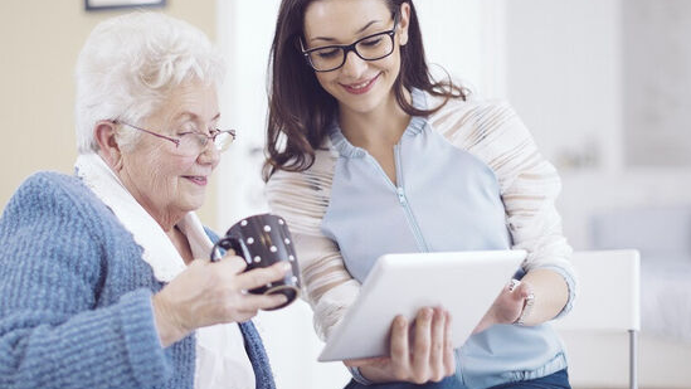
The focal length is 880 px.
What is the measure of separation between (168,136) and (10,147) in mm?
2394

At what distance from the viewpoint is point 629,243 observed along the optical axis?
536cm

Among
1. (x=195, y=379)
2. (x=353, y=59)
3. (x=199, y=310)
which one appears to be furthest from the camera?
(x=353, y=59)

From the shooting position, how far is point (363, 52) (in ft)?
4.72

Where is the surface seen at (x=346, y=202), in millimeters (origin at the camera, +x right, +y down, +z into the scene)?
(2, 13, 1548)

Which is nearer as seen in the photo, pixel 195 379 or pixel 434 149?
pixel 195 379

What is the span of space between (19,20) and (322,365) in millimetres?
1778

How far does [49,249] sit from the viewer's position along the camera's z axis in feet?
3.47

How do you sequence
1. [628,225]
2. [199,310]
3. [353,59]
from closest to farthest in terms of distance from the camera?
[199,310]
[353,59]
[628,225]

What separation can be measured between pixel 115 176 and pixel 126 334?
358 mm

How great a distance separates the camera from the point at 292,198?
5.21ft

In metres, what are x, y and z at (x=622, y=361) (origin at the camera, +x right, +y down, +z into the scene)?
(1.05, 0.63, 3.37)

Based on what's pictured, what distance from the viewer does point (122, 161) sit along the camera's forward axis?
1.29 meters

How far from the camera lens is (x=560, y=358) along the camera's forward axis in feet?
5.08

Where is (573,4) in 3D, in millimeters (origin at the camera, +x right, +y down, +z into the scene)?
(1534, -1281, 6008)

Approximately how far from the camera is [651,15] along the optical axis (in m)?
5.87

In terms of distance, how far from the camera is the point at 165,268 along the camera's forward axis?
117cm

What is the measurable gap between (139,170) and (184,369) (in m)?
0.32

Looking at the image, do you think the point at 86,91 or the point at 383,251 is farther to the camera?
the point at 383,251

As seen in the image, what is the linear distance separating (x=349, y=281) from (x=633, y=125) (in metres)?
4.83

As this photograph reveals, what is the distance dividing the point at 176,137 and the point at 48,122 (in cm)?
231

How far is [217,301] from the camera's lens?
98 centimetres

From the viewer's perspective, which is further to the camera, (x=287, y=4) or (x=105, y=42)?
(x=287, y=4)
